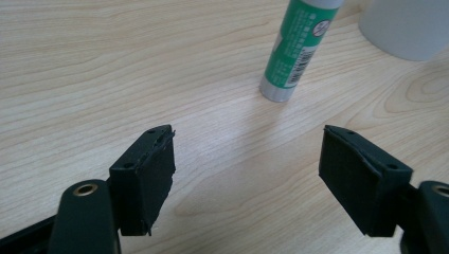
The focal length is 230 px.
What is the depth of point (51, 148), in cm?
13.0
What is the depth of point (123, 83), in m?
0.163
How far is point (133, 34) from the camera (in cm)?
19.2
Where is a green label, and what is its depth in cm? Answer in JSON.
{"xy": [306, 22], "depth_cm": 11.8}
